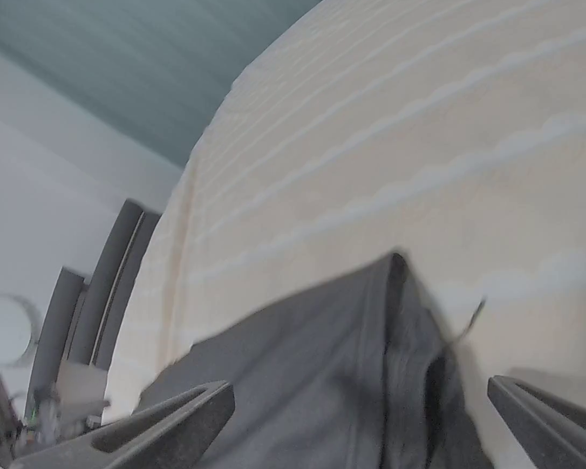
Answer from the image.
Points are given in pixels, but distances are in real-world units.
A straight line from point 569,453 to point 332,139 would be 28 centimetres long.
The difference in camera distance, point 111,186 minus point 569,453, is 189 centimetres.
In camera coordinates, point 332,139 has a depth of 27 centimetres.
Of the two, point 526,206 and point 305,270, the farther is point 305,270.
